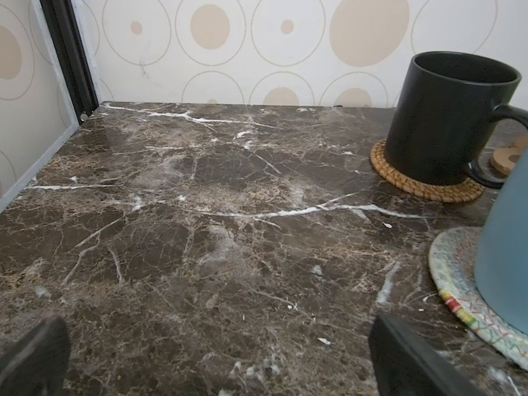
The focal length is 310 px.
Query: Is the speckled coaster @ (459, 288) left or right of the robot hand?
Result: Right
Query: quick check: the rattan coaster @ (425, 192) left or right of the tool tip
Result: Right
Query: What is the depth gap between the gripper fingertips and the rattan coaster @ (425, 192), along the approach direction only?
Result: 18.4 cm
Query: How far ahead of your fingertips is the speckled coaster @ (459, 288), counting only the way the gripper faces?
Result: 8.9 cm
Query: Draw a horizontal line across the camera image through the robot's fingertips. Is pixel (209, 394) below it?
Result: Yes
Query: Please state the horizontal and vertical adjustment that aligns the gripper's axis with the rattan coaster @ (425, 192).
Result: Right: 19.8 cm / down: 6.9 cm
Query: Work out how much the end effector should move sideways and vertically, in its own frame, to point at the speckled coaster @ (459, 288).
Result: Right: 16.7 cm / down: 8.2 cm
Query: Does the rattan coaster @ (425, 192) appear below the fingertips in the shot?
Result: No
